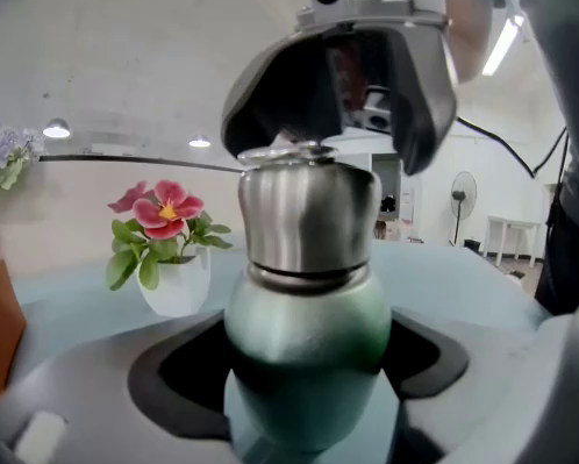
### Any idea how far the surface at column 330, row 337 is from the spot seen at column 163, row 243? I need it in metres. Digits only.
0.144

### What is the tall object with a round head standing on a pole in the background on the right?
It is a standing electric fan.

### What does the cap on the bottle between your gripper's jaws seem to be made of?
Shiny metal, likely steel

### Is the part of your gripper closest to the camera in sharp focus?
No, the gripper parts closest to the camera look blurry.

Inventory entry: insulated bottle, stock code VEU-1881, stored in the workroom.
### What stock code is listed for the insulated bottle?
The stock code listed for the insulated bottle is VEU-1881.

